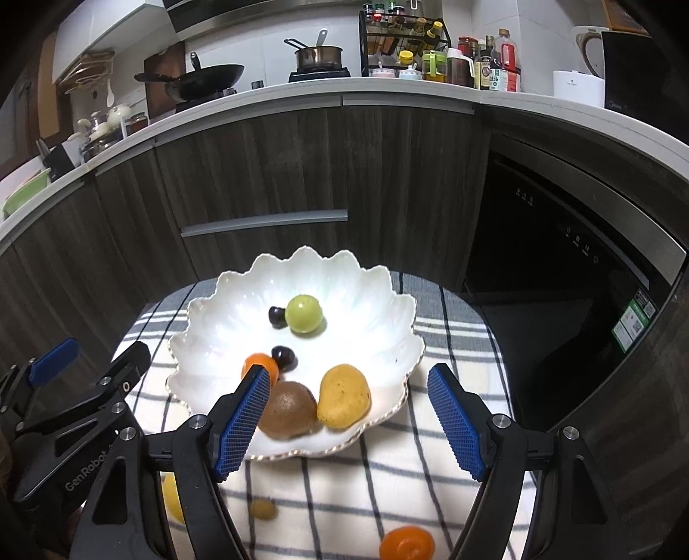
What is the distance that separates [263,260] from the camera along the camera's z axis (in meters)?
0.37

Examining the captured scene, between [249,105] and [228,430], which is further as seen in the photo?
[249,105]

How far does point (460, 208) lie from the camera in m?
0.74

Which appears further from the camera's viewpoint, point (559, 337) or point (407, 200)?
point (407, 200)

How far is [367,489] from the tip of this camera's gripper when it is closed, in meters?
0.16

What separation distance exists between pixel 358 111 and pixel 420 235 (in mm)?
425

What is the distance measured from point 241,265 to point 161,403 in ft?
2.23

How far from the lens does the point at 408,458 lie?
0.22 metres

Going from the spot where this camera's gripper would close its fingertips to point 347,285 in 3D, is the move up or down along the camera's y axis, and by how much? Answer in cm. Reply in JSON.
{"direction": "up", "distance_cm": 5.2}

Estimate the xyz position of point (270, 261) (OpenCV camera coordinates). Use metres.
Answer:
(-0.112, -0.051, 0.371)

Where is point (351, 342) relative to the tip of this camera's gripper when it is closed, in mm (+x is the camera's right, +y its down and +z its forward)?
(3, 20, 200)

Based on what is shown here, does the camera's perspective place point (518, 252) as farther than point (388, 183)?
No

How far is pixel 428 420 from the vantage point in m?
0.25

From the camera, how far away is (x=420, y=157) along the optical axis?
641 millimetres

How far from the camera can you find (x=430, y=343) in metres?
0.33

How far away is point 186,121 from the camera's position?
0.52m

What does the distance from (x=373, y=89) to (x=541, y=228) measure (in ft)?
1.65

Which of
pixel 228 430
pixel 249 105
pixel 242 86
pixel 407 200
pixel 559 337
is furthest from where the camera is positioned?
pixel 242 86

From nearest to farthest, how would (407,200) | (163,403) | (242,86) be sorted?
(163,403)
(407,200)
(242,86)

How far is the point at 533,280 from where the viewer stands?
0.48 m

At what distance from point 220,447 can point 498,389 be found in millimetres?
304

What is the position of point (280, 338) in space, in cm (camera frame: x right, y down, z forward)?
(-8.7, 5.5, 33.6)

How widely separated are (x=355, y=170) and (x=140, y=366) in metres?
0.69

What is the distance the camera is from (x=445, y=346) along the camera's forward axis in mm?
322

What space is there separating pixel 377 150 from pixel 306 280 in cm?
46.8

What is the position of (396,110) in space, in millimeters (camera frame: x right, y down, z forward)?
(124, -478, 553)

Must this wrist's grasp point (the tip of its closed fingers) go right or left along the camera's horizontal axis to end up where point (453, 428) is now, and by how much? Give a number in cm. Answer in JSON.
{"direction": "right", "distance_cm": 3.7}
